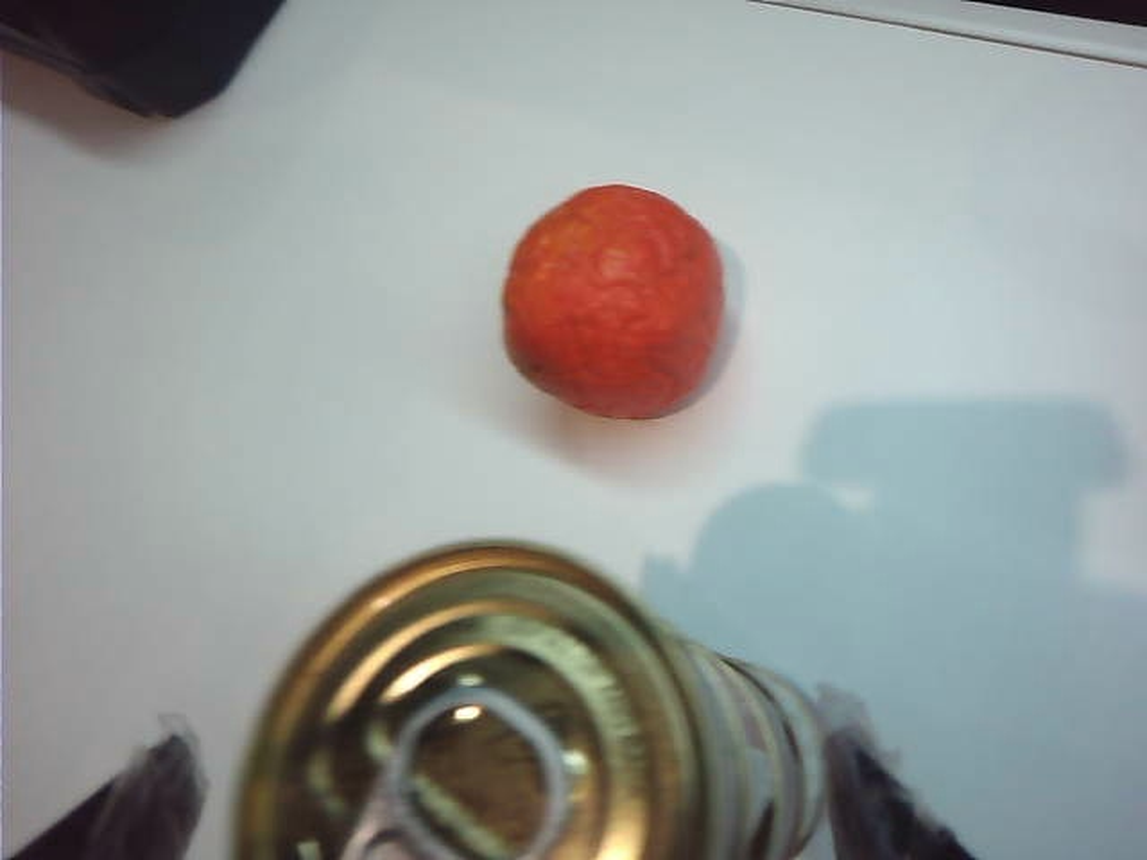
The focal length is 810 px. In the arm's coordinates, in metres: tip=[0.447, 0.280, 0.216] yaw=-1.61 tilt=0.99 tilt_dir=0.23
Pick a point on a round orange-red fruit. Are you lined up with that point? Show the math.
Round orange-red fruit: pixel (612, 296)
Going straight down, the gripper lands at: (507, 744)
Offset right in the picture: about -0.025 m (measured in the arm's xy plane; from this camera angle, the point appears right of the landing spot)
Offset up in the picture: about 0.122 m
Picture right, in the arm's axes = (cos(yaw), sin(yaw)) = (cos(-1.61), sin(-1.61)) = (-0.039, -0.999)
Picture up, in the arm's axes = (-sin(yaw), cos(yaw)) = (0.999, -0.039)
Move = offset right * picture right + offset up * picture up = -0.025 * (-0.039, -0.999) + 0.122 * (0.999, -0.039) = (0.123, 0.020) m
New position = tip + move = (0.447, 0.280) + (0.123, 0.020) = (0.570, 0.300) m
Length of the move = sqrt(0.123^2 + 0.020^2) = 0.125 m
Lined up (within 0.02 m)? 0.125 >= 0.02, so no
